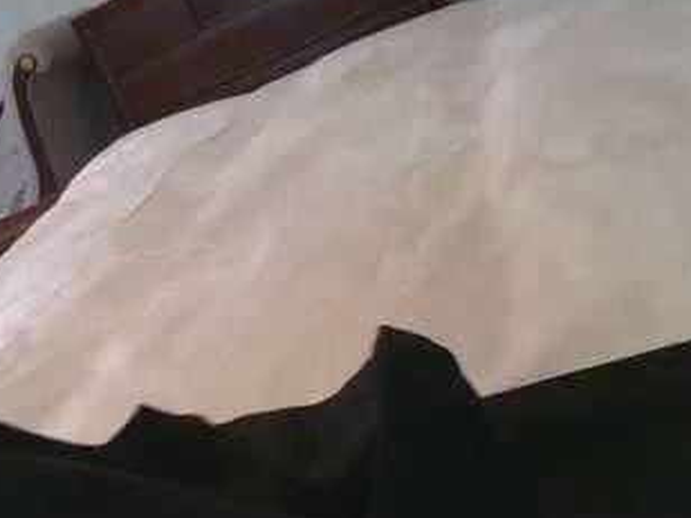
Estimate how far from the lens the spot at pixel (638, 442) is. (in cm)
I'd say 31.7 centimetres.
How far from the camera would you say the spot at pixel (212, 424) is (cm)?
It's roughly 42.2 centimetres from the lens.
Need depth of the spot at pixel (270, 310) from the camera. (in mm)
Maybe 547 millimetres.
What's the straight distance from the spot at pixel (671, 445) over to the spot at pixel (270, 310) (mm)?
Somewhere around 287 millimetres.
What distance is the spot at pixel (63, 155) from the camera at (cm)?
Around 298.0 centimetres.
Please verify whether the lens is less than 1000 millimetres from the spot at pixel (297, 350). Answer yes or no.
yes
